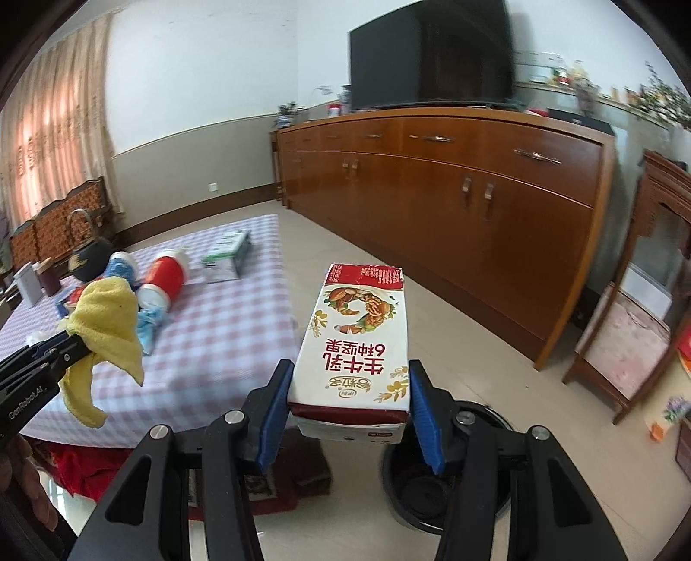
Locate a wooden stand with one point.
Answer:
(602, 391)

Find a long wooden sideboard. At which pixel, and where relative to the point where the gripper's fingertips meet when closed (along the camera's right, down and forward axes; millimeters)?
(454, 194), offset (364, -393, 685)

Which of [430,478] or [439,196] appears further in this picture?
[439,196]

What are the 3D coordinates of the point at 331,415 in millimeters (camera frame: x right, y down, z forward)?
(-7, 45, 95)

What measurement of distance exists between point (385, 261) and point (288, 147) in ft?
4.418

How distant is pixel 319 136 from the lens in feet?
4.637

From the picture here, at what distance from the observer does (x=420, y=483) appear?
1.556 feet

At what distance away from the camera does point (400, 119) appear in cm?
86.4

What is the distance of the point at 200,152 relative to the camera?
2.007 meters

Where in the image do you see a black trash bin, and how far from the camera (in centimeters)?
(432,487), 46.3 centimeters

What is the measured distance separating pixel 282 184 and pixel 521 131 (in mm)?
2116

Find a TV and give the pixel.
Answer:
(427, 56)

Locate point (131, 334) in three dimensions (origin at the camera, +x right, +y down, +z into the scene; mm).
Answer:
(-168, 29, 152)

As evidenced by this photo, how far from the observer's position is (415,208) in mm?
1002

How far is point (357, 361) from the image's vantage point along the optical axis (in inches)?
4.40

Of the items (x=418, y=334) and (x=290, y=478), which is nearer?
(x=290, y=478)

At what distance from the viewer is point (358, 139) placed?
1.129 meters

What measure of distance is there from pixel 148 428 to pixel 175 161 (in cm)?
268.7

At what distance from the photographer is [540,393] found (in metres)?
0.633

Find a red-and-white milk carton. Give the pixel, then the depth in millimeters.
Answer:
[358,337], 123 millimeters

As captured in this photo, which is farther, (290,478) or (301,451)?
(290,478)

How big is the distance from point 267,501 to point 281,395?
18.89 inches
